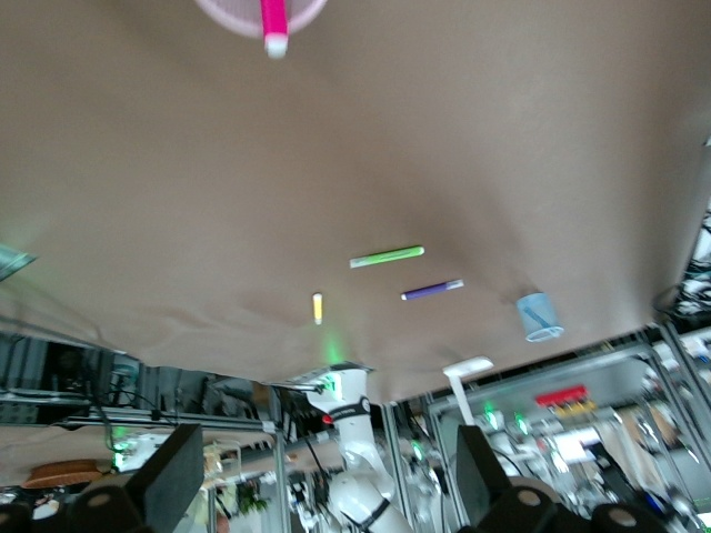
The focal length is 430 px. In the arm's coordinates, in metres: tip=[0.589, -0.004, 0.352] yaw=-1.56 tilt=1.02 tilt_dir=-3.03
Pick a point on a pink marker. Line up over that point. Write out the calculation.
Pink marker: pixel (274, 27)
Going straight down, the gripper lands at: (272, 34)
Error right in the image ≈ 0.002 m
Error up in the image ≈ 0.002 m
Image right, in the arm's axes = (cos(yaw), sin(yaw)) = (cos(-1.56), sin(-1.56)) = (0.011, -1.000)
Image up, in the arm's axes = (-sin(yaw), cos(yaw)) = (1.000, 0.011)
Move = error right × image right + error up × image up = 0.002 × (0.011, -1.000) + 0.002 × (1.000, 0.011) = (0.002, -0.002) m
Target = tip + move = (0.589, -0.004) + (0.002, -0.002) = (0.591, -0.006) m
Length of the move = √(0.002² + (-0.002)²) = 0.003 m
Lined up already (within 0.02 m)? 0.003 < 0.02, so yes
